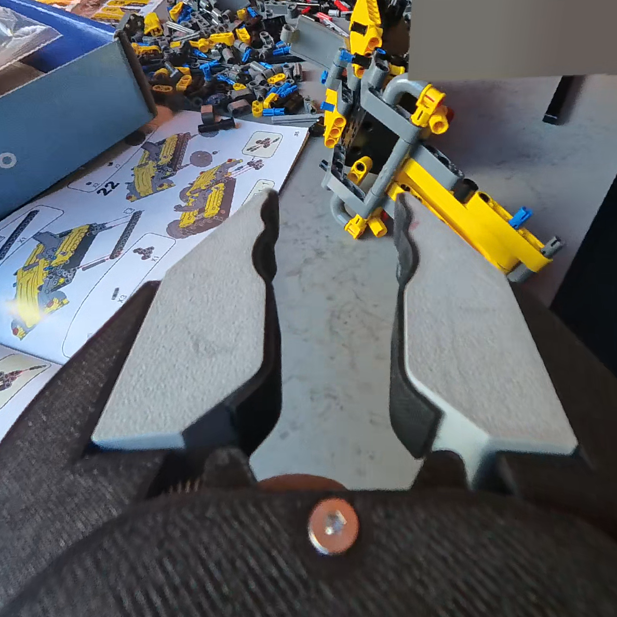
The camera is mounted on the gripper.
Q: What is the true 3D distance from the spot at pixel (588, 439) to the spot at pixel (604, 301)? I need it in cm. Tell me briefly.
A: Approximately 28.2 centimetres.
Q: Depth of the spot at pixel (604, 301) from the viewer? I need it in cm. Tell me briefly.
A: 28.8 centimetres or so.
Q: I'm trying to figure out if the spot at pixel (588, 439) or the spot at pixel (77, 76) is closer to the camera. Which? Tell me briefly.
A: The spot at pixel (588, 439) is nearer the lens.
Q: What's the front-to-back distance from the spot at pixel (578, 449) to the spot at pixel (575, 118), relative to the camera? I need it in cm. Tell me briefly.
A: Depth difference is 19.0 centimetres.
Q: How far from the camera would you say the spot at pixel (207, 374) is? I need it in cm. Tell me briefly.
A: I'd say 7.7 centimetres.
